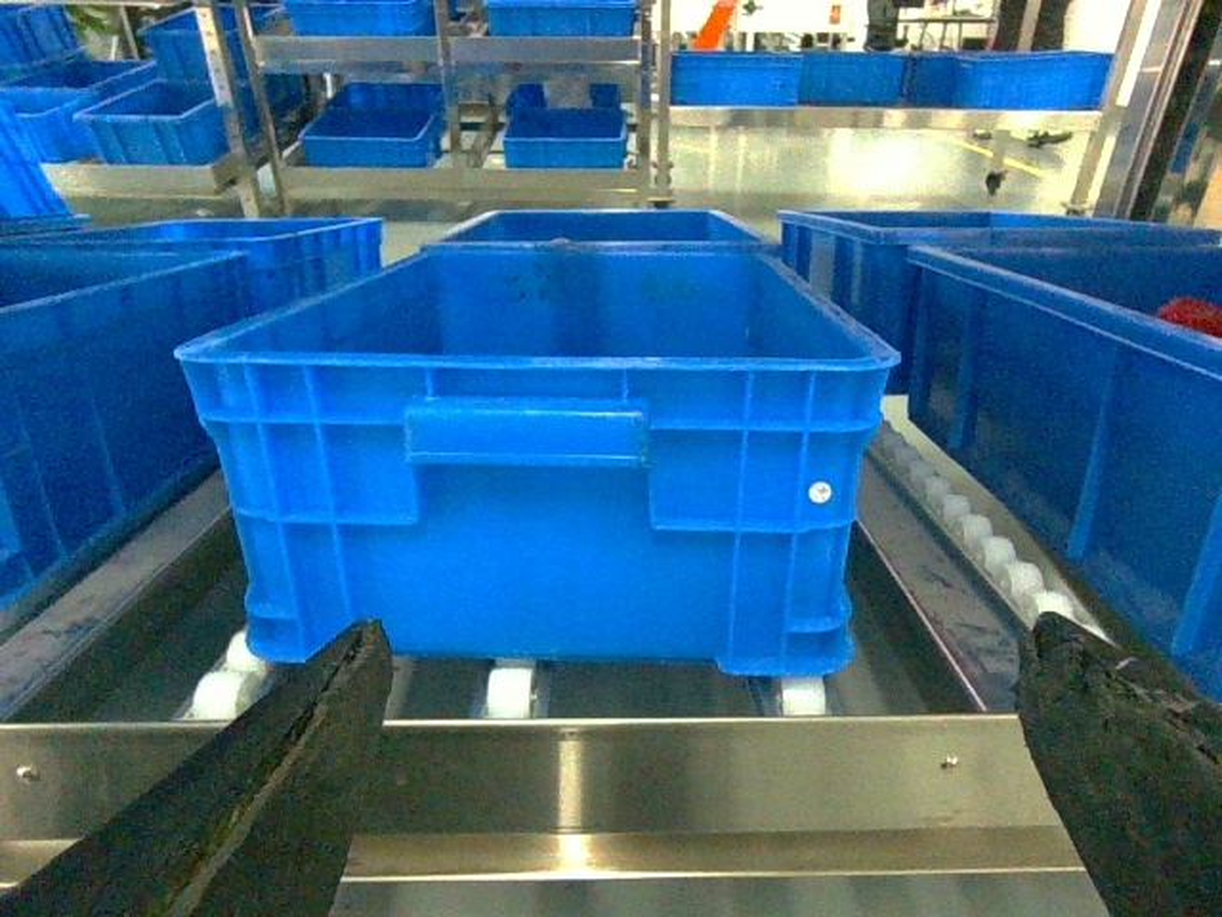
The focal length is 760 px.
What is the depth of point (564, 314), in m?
0.754
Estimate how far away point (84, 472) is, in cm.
50.9
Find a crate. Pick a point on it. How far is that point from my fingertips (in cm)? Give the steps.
Where the fingertips would meet: at (690, 644), depth ≈ 10.1 cm
Crate: at (506, 449), depth ≈ 32.1 cm
Forward = object depth - fingertip depth = 32.1 - 10.1 = 22.0 cm
Right of the fingertips ≈ -5.8 cm
Down from the fingertips ≈ -3.2 cm
Distance = √(forward² + right² + down²) = √(22.0² + (-5.8)² + (-3.2)²) = 23.0 cm
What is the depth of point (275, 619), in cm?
38.6
